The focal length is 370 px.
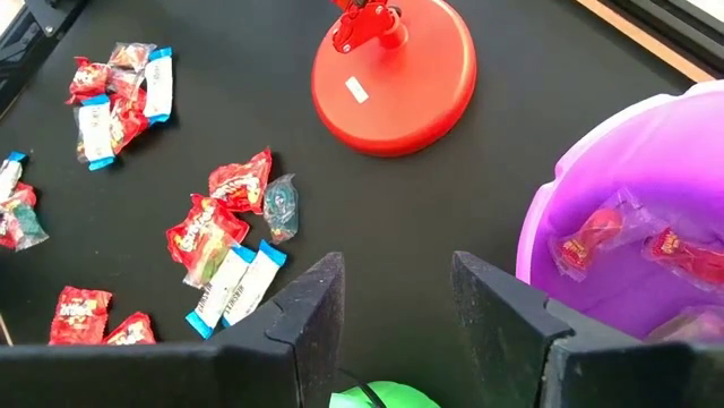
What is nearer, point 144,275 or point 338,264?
point 338,264

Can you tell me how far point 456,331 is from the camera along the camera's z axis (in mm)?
298

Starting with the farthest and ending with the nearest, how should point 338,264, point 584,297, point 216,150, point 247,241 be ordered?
point 216,150
point 247,241
point 584,297
point 338,264

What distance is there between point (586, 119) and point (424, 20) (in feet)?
0.505

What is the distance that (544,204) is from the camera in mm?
164

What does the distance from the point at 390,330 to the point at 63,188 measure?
0.461m

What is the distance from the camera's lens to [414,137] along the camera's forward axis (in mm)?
305

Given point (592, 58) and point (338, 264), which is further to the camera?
point (592, 58)

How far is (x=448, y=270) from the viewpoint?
0.306 meters

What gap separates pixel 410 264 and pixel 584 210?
0.458 ft

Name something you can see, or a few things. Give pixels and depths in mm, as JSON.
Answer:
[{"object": "purple basket", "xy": [634, 227], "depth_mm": 254}]

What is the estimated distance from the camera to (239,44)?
0.407 m

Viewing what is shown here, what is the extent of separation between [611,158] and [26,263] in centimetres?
65.4

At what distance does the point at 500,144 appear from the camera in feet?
1.002

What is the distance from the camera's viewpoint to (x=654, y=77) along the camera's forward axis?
275mm

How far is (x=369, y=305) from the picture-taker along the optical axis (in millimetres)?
324

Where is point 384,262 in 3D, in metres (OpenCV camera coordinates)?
(0.013, 0.050, 0.324)

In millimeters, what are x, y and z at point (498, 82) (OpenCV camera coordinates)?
(110, -105, 312)
